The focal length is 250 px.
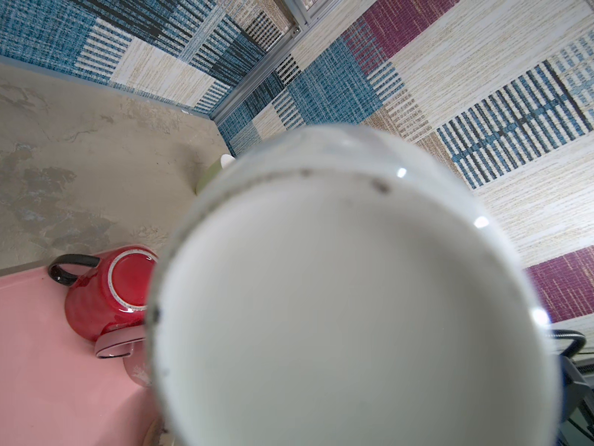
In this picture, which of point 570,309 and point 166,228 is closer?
point 166,228

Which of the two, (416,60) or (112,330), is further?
(416,60)

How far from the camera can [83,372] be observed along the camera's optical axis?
0.876ft

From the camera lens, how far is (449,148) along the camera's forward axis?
63.0cm

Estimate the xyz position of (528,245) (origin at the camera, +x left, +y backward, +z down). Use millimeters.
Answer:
(-517, -616, 47)

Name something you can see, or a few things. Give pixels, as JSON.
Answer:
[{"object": "green mug", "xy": [207, 179]}]

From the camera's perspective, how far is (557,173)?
1.882ft

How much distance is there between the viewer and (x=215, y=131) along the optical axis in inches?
29.92

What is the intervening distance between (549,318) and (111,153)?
983 mm

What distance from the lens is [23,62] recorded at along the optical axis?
358mm

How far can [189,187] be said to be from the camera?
551mm

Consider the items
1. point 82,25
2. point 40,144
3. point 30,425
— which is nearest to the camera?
point 30,425

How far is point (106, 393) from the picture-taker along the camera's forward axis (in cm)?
27.8

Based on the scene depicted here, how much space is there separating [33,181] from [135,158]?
0.572 ft

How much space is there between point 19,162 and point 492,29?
88.5 cm

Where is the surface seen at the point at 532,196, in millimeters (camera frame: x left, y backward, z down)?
(-510, -595, -56)

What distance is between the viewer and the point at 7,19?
1.047 feet

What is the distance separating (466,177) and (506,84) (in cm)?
19.0
